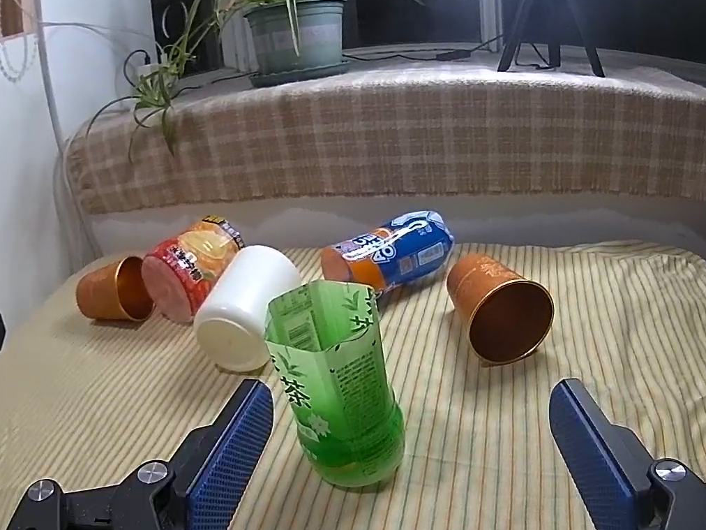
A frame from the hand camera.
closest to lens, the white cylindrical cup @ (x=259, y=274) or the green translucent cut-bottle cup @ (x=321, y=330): the green translucent cut-bottle cup
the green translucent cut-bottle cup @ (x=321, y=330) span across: 5.1 cm
